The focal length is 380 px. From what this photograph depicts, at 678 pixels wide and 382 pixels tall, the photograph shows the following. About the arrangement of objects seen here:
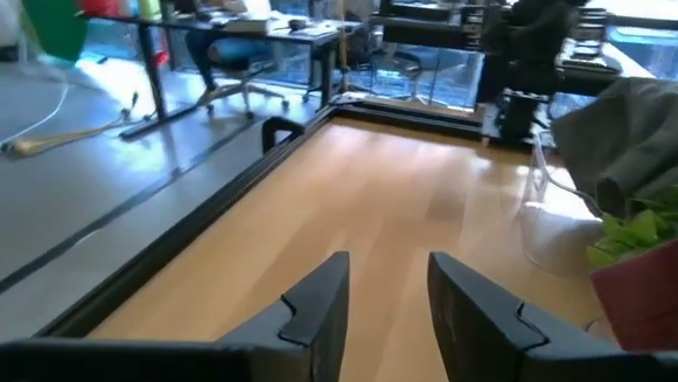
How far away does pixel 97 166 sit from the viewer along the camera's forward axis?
2297 millimetres

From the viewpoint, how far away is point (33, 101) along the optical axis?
312.5 centimetres

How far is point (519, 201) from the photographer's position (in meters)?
0.548

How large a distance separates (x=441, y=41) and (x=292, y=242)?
3.053 feet

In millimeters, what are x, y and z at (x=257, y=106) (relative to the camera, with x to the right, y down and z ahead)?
(-710, -730, 3321)

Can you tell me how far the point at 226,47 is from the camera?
112.72 inches

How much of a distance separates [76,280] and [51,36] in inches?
116.03

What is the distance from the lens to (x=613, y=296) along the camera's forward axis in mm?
214

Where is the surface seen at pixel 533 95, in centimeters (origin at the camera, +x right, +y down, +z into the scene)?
(34.3, -16.8, 65.6)

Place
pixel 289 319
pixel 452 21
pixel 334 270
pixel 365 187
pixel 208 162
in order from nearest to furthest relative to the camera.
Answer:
pixel 289 319
pixel 334 270
pixel 365 187
pixel 452 21
pixel 208 162

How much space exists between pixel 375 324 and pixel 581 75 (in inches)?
41.09

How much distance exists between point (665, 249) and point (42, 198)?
2.490 m

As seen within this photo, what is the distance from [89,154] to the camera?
2424 mm

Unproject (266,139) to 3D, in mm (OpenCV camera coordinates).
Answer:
(-131, -93, 693)

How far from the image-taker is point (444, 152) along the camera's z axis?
0.686 metres

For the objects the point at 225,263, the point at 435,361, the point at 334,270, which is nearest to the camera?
the point at 334,270

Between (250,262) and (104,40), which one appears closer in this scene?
(250,262)

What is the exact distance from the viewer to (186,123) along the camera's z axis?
115.27 inches

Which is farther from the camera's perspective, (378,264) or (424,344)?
(378,264)

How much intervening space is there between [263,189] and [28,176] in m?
2.302

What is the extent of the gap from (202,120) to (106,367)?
10.443 ft

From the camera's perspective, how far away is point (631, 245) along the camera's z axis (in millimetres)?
264

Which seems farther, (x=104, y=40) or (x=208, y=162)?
(x=104, y=40)
